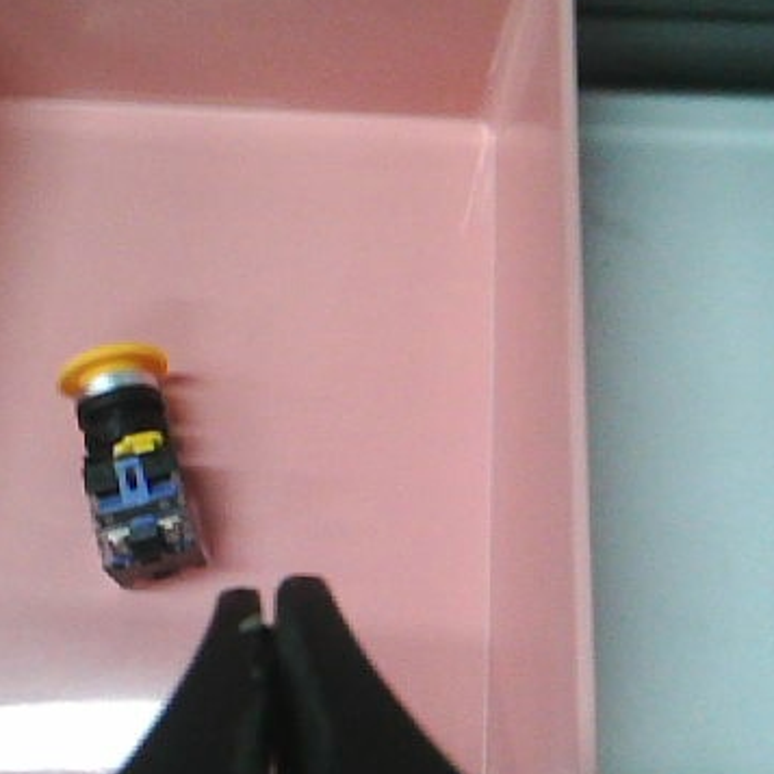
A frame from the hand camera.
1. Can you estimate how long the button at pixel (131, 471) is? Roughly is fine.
Best guess, 8 cm.
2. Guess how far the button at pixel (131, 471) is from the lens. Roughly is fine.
I'd estimate 33 cm.
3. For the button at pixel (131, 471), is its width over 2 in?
No
